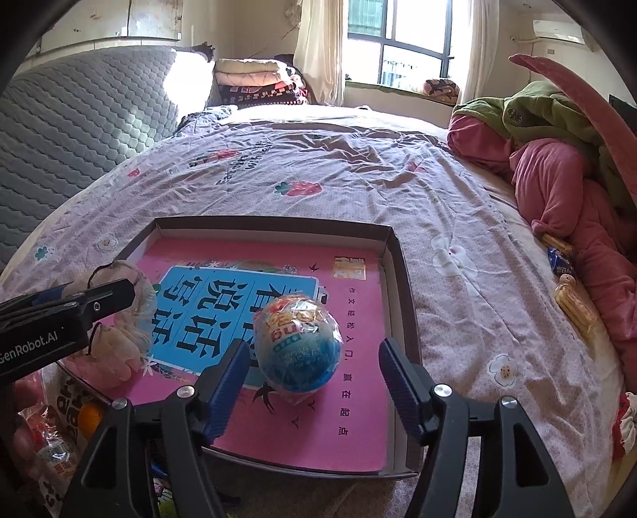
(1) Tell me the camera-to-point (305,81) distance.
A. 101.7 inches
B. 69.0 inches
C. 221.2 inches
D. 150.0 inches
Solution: B. 69.0 inches
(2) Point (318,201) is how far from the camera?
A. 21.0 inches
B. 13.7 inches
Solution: B. 13.7 inches
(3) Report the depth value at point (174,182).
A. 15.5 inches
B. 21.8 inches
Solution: A. 15.5 inches
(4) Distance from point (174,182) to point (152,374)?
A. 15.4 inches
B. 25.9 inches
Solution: A. 15.4 inches
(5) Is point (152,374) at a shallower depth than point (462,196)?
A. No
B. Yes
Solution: B. Yes
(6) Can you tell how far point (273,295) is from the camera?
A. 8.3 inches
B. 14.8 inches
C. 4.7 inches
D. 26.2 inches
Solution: A. 8.3 inches
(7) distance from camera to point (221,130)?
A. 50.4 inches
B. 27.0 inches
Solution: B. 27.0 inches
